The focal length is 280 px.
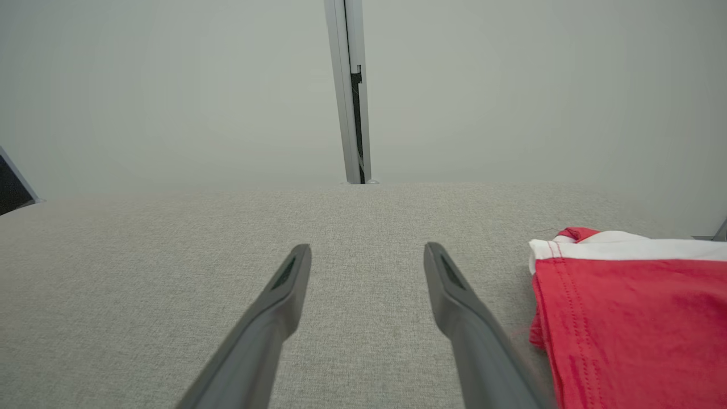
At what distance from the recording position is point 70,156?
2.451ft

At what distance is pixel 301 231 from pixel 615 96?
0.71 meters

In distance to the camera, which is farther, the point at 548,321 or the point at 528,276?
the point at 528,276

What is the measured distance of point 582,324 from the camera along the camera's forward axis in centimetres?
14.9

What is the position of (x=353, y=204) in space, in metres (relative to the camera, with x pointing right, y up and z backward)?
(-0.013, 0.028, -0.361)

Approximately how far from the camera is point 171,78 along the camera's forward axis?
622mm

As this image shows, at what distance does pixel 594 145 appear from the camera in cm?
62.9

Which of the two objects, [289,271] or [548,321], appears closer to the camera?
[289,271]

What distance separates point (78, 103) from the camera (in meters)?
0.66

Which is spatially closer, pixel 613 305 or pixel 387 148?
pixel 613 305

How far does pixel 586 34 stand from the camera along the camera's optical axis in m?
0.52

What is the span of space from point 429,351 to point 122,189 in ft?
3.20

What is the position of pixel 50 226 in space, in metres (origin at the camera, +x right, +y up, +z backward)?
(-0.449, -0.001, -0.383)

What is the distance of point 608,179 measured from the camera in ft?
2.19

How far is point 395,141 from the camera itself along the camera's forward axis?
677 mm

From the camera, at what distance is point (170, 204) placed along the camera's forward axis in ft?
1.32

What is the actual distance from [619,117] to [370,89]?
0.55 metres

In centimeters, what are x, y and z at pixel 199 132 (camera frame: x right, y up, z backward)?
(-40.5, 23.2, -68.6)

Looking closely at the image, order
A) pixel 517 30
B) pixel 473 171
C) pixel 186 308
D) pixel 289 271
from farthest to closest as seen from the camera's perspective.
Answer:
pixel 473 171 > pixel 517 30 > pixel 186 308 > pixel 289 271

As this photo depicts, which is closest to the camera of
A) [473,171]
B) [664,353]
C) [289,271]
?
[289,271]

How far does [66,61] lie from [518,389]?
99.7 cm

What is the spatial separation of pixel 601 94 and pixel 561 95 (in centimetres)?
8.3

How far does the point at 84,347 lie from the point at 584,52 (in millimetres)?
851
